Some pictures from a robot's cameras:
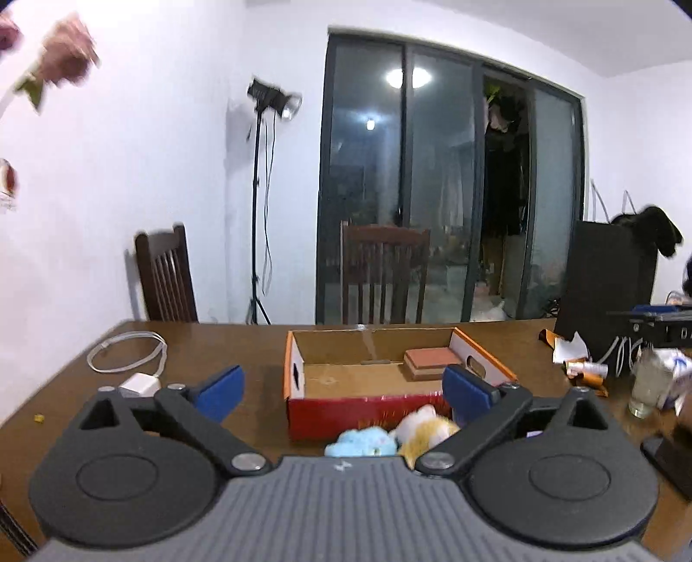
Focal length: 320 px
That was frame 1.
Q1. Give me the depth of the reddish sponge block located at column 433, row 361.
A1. ~21.8 inches

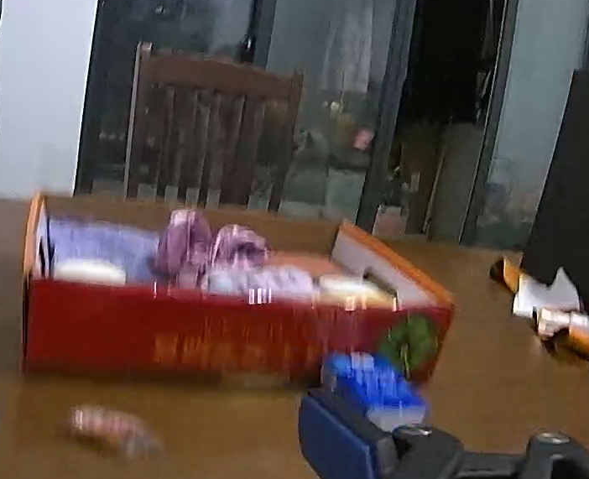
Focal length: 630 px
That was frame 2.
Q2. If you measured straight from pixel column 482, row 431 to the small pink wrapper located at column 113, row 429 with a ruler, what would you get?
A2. ~10.8 inches

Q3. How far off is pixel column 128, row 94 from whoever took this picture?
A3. ~84.4 inches

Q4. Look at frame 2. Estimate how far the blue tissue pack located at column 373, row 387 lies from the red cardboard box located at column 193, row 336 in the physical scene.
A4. ~5.1 inches

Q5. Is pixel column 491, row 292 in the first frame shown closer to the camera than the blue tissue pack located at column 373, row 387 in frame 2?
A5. No

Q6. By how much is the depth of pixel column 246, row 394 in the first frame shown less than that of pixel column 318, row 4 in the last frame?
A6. 71.1 inches

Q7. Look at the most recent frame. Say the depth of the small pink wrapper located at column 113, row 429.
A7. ~12.9 inches

